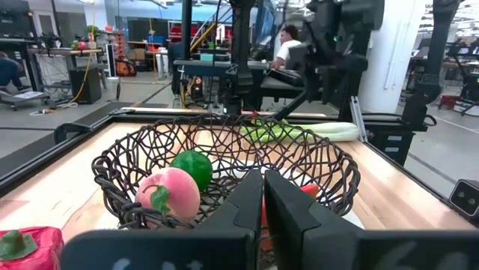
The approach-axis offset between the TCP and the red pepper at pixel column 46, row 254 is 6.6cm.
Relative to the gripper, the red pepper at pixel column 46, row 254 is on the left.
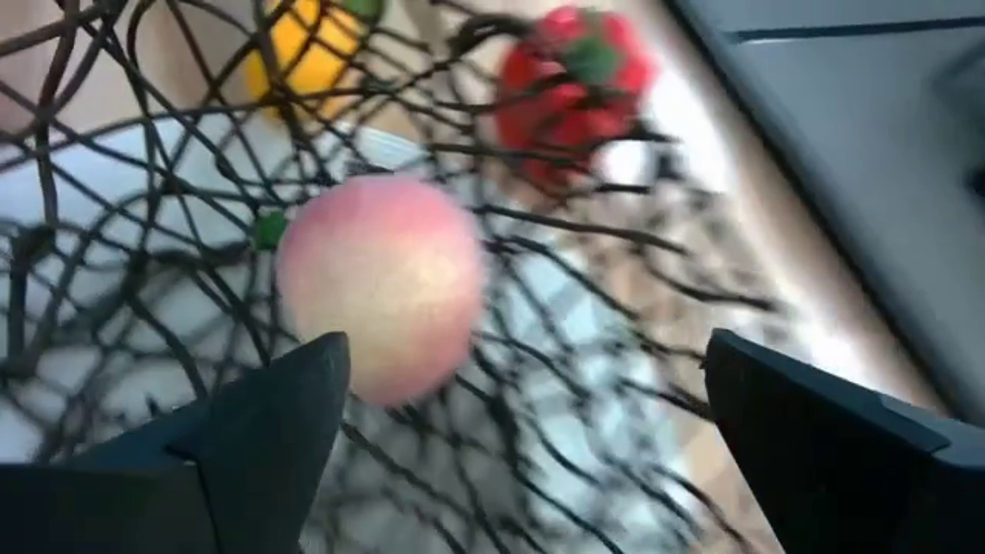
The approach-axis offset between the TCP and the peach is 4.6cm.
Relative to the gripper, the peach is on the left.
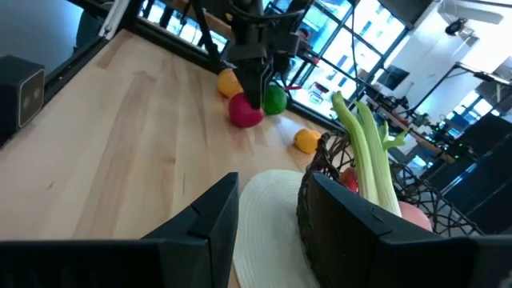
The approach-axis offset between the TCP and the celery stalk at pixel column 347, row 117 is 28.8cm.
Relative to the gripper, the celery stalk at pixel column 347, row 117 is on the right.
